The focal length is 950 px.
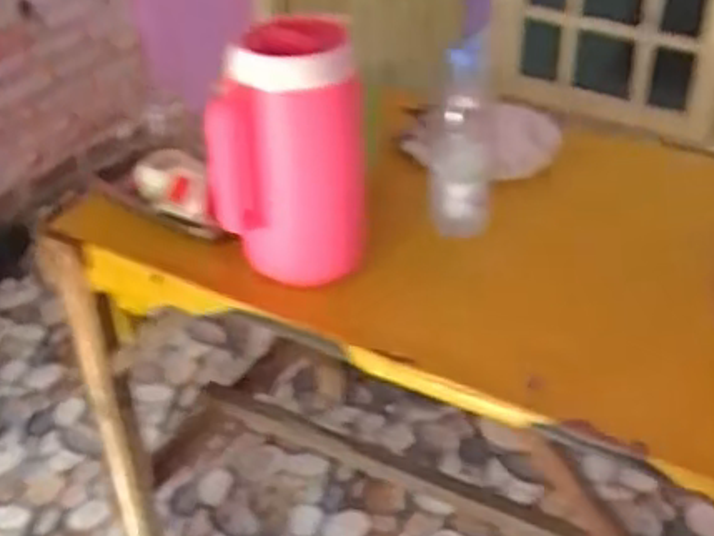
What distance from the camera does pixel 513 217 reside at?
1.18 meters

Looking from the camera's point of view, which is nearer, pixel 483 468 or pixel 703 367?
pixel 703 367

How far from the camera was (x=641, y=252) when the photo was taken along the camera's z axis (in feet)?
3.68

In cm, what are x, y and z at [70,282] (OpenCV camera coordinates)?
(-37.2, 1.8, 122.3)

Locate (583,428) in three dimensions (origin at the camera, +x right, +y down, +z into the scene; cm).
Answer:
(21.9, 15.6, 92.8)

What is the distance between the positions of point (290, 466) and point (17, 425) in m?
0.61

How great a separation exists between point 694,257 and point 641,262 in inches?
2.51

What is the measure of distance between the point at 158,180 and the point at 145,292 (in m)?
0.14

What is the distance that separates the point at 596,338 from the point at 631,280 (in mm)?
79

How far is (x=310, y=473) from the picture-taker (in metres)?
1.89

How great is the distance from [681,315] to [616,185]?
168 mm

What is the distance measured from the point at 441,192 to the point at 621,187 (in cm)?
20.9

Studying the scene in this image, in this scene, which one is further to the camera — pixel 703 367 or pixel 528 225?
pixel 528 225

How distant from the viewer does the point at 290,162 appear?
1.00 meters

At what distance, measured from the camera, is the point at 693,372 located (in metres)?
1.08

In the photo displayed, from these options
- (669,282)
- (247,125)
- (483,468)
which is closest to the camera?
(247,125)

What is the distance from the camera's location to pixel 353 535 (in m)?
1.79

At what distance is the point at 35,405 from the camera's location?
6.747 feet

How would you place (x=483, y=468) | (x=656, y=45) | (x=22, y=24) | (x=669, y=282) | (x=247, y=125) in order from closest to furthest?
(x=247, y=125), (x=669, y=282), (x=483, y=468), (x=22, y=24), (x=656, y=45)

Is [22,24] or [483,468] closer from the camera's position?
[483,468]

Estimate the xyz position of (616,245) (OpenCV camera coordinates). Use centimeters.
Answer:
(30.6, -2.6, 113.3)

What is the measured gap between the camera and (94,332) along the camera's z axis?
4.270 ft

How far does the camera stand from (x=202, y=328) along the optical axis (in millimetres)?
2233
